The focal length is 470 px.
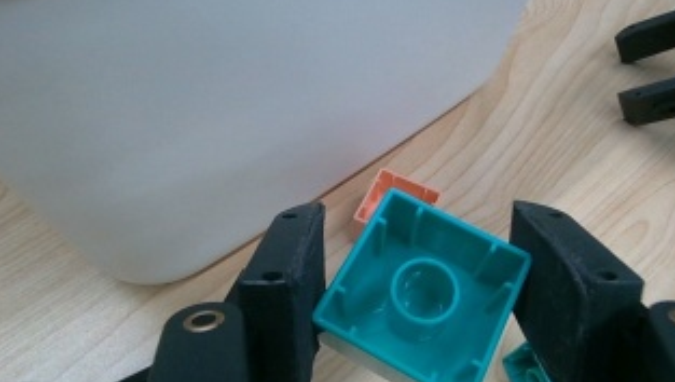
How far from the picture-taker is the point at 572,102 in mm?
286

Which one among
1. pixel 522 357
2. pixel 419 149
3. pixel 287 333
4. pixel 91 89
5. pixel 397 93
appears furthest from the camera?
pixel 419 149

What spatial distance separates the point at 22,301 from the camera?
0.666ft

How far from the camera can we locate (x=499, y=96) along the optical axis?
285mm

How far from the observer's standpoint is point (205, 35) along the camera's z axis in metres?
0.115

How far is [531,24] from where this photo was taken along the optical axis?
32.7 centimetres

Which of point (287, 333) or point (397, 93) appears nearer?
point (287, 333)

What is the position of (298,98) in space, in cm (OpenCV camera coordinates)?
(-1.2, -3.1, 15.9)

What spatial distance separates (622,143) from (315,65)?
21.2cm

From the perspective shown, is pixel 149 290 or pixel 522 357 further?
pixel 149 290

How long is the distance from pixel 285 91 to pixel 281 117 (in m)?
0.011

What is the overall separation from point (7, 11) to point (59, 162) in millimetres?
44

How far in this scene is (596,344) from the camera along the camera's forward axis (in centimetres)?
6.8

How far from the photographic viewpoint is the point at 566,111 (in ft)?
0.923

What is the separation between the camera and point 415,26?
17.4 cm

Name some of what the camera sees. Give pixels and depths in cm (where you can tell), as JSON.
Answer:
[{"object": "teal block", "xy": [423, 309]}, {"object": "orange block", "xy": [408, 184]}, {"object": "bin wall", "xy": [182, 93], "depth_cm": 12.4}]

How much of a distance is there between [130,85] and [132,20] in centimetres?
1.7

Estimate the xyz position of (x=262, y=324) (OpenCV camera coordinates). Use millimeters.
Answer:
(-12, 21, 74)
